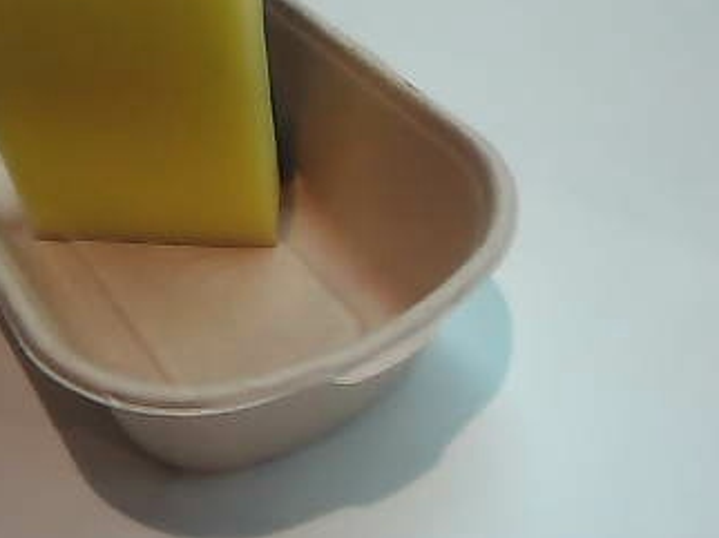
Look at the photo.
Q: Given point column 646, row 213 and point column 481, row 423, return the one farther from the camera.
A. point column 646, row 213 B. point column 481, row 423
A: A. point column 646, row 213
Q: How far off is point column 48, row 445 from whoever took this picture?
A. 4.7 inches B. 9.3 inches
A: B. 9.3 inches
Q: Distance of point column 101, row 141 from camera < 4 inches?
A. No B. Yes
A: A. No
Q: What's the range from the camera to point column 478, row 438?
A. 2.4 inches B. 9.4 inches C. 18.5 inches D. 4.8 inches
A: B. 9.4 inches
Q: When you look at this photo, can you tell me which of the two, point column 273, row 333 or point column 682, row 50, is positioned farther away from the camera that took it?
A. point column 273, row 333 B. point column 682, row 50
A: B. point column 682, row 50
